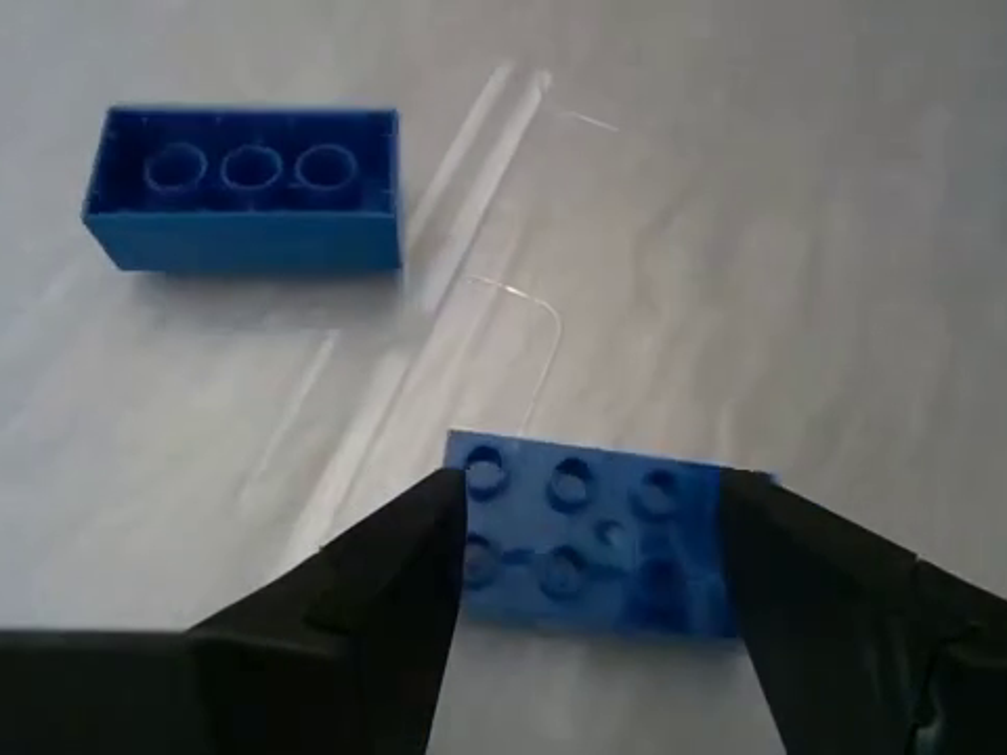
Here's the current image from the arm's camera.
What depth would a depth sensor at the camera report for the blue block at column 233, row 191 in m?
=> 0.144 meters
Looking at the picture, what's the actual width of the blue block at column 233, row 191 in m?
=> 0.037 meters
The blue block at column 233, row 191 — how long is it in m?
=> 0.063 meters
